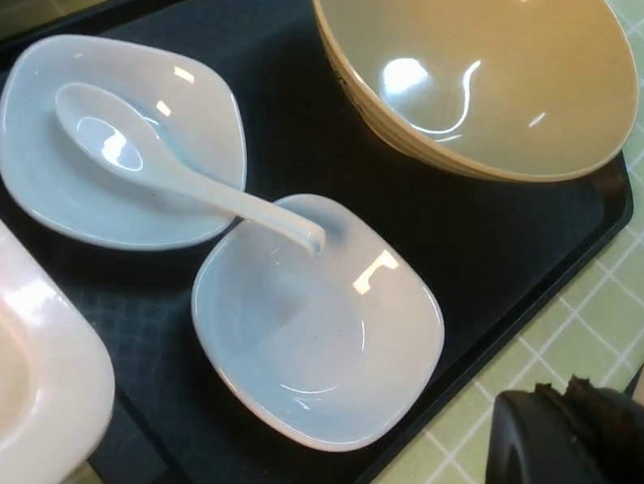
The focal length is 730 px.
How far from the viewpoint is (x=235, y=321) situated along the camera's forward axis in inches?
14.51

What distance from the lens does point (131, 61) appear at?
40.0cm

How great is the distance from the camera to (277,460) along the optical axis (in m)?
0.36

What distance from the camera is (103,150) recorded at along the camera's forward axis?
0.38 metres

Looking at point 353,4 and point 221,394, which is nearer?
point 221,394

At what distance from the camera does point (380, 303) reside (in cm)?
40.4

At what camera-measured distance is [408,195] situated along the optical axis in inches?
18.29

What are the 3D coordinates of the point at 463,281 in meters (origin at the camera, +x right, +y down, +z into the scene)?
(0.085, 0.024, 0.450)

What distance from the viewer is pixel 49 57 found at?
37.7cm

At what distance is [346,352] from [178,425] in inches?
3.85

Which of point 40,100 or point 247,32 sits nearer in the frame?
point 40,100

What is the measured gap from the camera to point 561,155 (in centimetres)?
44.2

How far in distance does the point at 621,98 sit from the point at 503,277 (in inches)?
5.04

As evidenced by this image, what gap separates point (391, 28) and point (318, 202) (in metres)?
0.16

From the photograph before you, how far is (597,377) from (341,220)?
191mm

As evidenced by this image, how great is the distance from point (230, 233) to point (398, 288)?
99mm

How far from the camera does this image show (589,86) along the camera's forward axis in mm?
473

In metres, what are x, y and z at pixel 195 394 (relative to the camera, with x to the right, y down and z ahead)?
(-0.062, 0.075, 0.356)

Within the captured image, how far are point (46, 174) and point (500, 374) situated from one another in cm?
27.6

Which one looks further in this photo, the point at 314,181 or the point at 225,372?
the point at 314,181

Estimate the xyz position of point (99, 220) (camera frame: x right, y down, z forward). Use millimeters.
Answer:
(-112, -11, 364)
